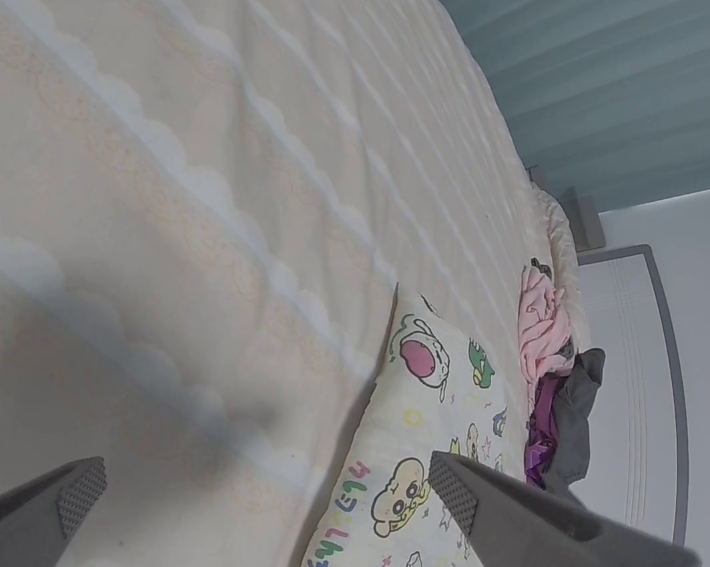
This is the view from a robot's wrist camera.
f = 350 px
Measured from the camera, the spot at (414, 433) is 19 centimetres away.
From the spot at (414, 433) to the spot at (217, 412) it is 11 centimetres.
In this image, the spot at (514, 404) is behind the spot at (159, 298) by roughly 43 centimetres.
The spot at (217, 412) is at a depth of 13 centimetres.
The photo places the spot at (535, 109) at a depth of 133 centimetres.
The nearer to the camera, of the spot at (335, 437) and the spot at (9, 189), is the spot at (9, 189).
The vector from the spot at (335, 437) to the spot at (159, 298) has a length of 12 centimetres.
